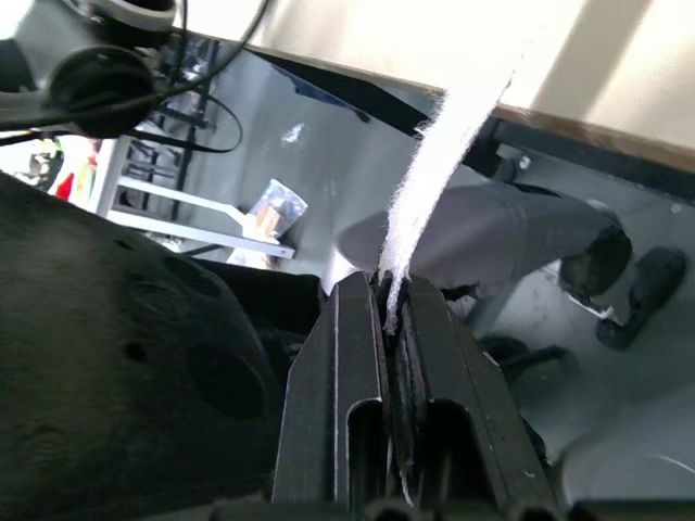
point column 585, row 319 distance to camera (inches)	31.2
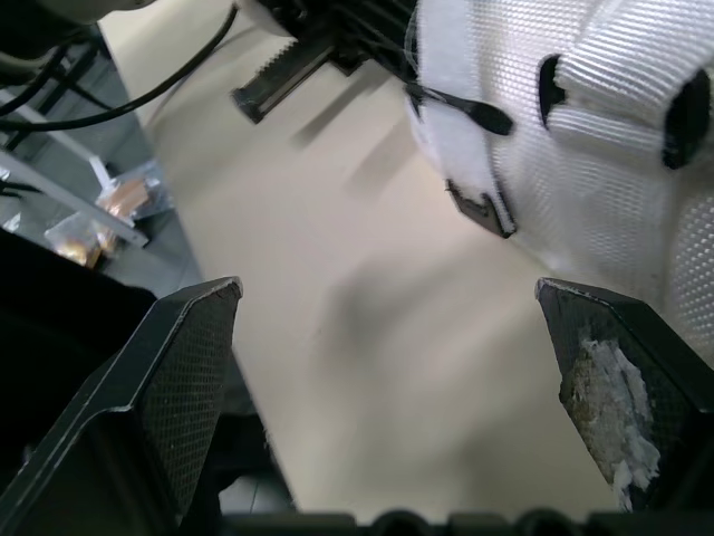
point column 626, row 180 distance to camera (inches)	2.9
